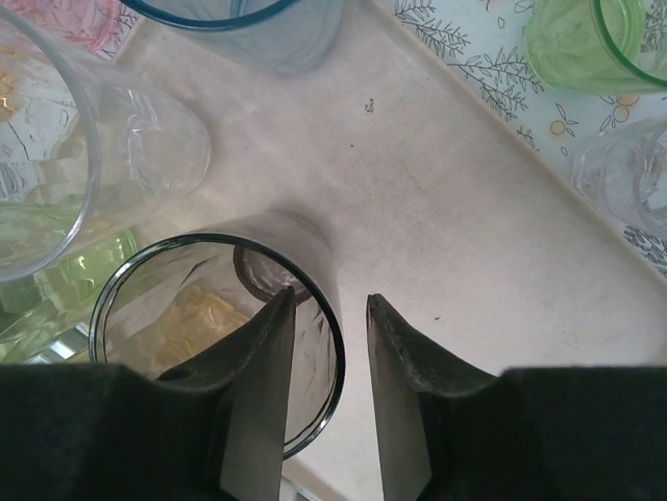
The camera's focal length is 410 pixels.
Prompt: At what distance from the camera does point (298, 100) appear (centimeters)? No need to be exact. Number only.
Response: 24

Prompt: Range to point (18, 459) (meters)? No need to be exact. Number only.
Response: 0.03

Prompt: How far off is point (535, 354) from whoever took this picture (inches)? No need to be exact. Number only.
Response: 11

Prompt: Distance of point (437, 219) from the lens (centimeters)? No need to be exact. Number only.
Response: 26

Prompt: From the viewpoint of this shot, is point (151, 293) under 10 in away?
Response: Yes.

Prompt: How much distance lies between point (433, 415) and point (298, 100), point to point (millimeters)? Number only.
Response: 223

